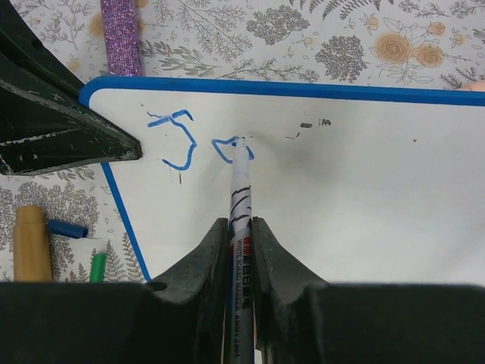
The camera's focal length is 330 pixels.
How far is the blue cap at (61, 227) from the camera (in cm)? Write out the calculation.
Real size ≈ 4.4 cm
Edges: (47, 224), (86, 234)
Size in the image = √((86 - 47)² + (234 - 224)²) = 40 px
Distance = focal length × real size / size in the image = 330 × 4.4 / 40 = 36.3 cm
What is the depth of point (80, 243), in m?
0.350
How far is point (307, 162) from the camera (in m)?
0.197
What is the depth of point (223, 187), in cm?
21.9
